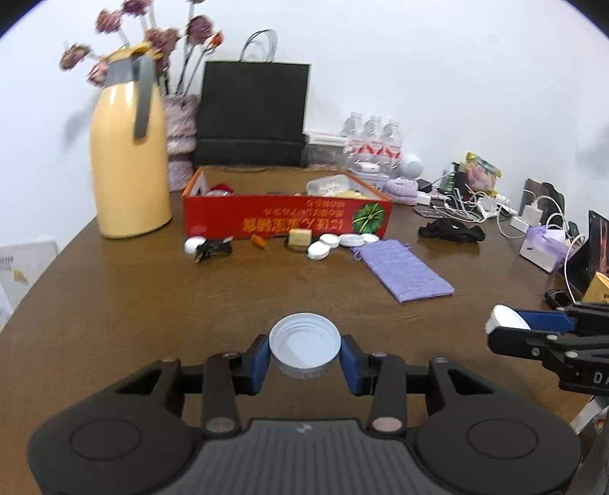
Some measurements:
**How far from the camera would you say the white lid located at (x=305, y=341) is? In mm, please. A rough figure will do. Leave out the unit.**
136

**is the white lid located at (x=305, y=341) thinner than 80 millimetres across
Reply YES or NO.**
YES.

**Please give distance of the red cardboard box located at (x=263, y=206) from the purple pouch located at (x=407, y=277). In mm, please. A rough figure will do. Leave out the unit.**
224

**For the log: distance between the yellow thermos jug located at (x=128, y=126) and the white lid located at (x=305, y=341)? In mm, please. A rough figure will do. Leave out the unit.**
391

**What's the depth of the yellow thermos jug in this frame? In mm, please. A rough figure will do. Leave out the unit.**
304

